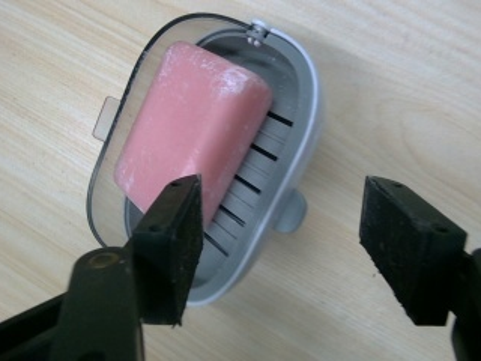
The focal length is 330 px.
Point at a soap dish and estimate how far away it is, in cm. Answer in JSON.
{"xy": [263, 206], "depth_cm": 15.3}
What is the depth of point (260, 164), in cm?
16.1
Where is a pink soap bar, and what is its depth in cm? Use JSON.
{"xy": [200, 116], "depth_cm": 15.0}
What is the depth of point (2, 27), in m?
0.21
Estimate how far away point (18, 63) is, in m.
0.21
